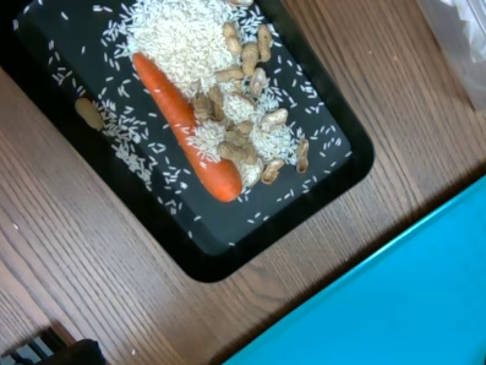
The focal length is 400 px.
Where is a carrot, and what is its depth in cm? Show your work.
Location: (218, 175)
Endpoints: (132, 58), (235, 197)
Size in the image = sqrt((235 - 132)^2 + (197 - 58)^2) = 173 px
Actual size: about 13.5 cm
Depth = focal length * actual size / size in the image = 400 * 13.5 / 173 = 31.2 cm
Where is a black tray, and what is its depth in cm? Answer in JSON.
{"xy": [211, 256], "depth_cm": 36.8}
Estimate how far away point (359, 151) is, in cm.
34.7
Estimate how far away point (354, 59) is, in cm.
33.4
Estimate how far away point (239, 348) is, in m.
0.400
